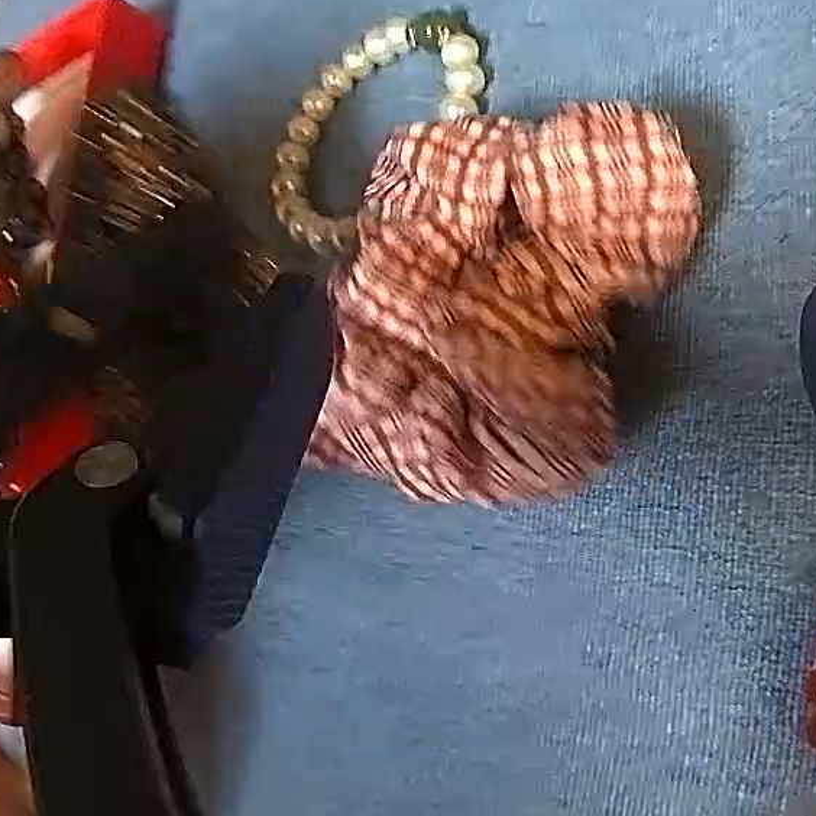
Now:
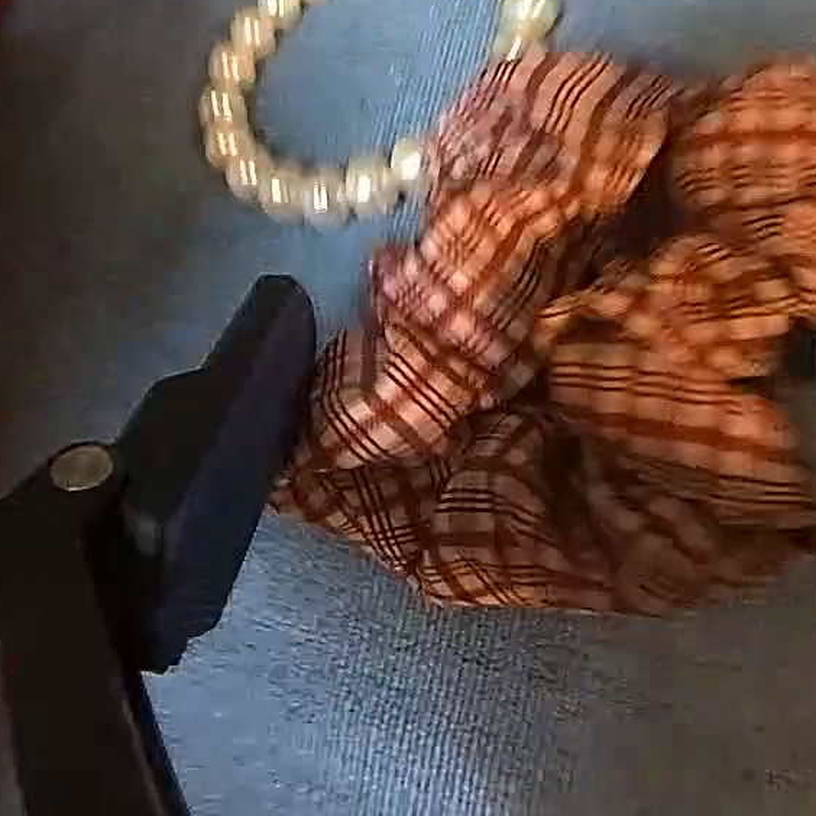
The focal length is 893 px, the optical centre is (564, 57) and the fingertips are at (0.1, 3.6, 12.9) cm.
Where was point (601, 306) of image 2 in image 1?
[464, 306]
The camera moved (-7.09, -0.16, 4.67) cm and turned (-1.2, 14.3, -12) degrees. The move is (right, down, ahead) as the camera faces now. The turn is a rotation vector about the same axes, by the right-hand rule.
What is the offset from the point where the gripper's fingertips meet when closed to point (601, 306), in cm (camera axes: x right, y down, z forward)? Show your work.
In image 1: (464, 306)
Lens distortion: small
Corrected for the turn = (464, 306) rotated by (1.2, -14.3, 12) degrees = (177, 250)
Shift in x = 177 − 601 = -424 px
Pixels from centre = 177 − 564 = -387 px
Depth = (focal length × move right − pixels from centre × move ahead) ÷ shift = (893 × (-7.09) − (-387) × 4.67) ÷ (-424) = (-6331.37 − (-1807.29)) ÷ (-424) = -4524.08 ÷ (-424) = 10.7 cm
Right of the camera = (x − centre x) × depth ÷ focal length = (601 − 564) × 10.7 ÷ 893 = 0.4 cm
Down from the camera = (y − centre y) × depth ÷ focal length = (306 − 57) × 10.7 ÷ 893 = 3.0 cm
Offset = (right, down, depth) − fingertips = (0.4, 3.0, 10.7) − (0.1, 3.6, 12.9) = (0.3, -0.6, -2.2) cm
Is that point where the fingertips would close? maybe
